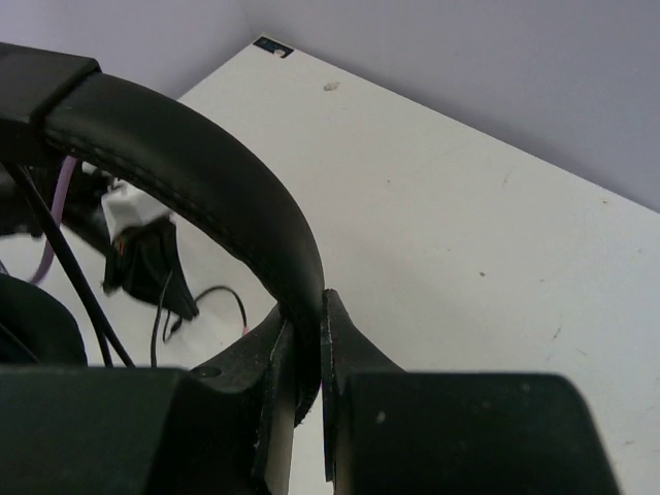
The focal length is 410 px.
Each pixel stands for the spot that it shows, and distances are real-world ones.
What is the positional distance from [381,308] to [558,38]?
1.292ft

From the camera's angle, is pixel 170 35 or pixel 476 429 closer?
pixel 476 429

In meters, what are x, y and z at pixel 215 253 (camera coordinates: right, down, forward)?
(-0.182, -0.001, 0.636)

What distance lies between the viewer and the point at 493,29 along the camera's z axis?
526mm

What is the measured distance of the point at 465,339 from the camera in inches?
19.68

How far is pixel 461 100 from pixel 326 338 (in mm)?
649

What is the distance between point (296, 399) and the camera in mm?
120

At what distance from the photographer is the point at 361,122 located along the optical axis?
72.2cm

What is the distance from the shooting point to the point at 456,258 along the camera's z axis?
0.558 meters

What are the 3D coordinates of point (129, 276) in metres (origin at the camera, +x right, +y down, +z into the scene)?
(-0.222, 0.026, 0.444)

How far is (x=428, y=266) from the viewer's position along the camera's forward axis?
0.559m

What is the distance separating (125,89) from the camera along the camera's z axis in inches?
3.45

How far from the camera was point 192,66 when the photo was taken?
87.4cm

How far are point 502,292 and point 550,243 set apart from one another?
10.0 cm

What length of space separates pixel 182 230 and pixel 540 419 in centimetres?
69.4

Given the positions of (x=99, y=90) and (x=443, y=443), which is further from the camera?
(x=99, y=90)

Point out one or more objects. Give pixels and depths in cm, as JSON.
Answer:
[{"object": "stiff headband", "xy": [206, 186], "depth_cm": 8.4}]

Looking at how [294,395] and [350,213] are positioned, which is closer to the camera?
[294,395]
